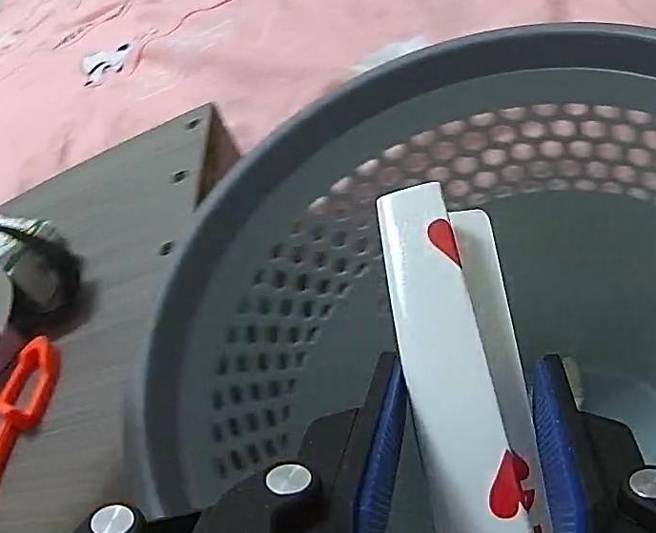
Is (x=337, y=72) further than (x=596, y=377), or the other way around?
(x=337, y=72)

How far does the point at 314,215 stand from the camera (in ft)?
0.881

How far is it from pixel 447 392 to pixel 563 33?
0.574 ft

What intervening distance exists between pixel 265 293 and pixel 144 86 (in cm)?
39.6

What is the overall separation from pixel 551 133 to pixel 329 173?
105 mm

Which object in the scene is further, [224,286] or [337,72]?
[337,72]

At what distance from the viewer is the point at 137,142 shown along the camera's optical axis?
352 millimetres

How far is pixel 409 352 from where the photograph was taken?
0.387 ft

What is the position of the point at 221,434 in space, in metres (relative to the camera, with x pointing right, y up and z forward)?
(-0.043, -0.064, 0.219)

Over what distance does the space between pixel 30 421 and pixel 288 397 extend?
124 mm

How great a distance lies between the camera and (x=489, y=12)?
443mm

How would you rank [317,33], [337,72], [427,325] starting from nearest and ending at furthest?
[427,325] → [337,72] → [317,33]

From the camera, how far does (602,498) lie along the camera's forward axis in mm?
71

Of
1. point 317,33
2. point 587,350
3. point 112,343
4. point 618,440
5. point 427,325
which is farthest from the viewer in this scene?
point 317,33

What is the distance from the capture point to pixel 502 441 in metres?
0.105

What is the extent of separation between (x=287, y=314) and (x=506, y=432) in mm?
173

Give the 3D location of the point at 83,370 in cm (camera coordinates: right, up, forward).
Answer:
(-11.2, -4.7, 24.7)

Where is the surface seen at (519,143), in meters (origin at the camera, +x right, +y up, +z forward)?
(0.090, 0.059, 0.264)

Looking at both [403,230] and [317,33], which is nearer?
[403,230]

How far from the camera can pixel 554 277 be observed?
0.316m

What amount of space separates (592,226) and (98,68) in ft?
2.048

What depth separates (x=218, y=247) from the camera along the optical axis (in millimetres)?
238

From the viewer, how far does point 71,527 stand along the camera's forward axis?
19.9 cm
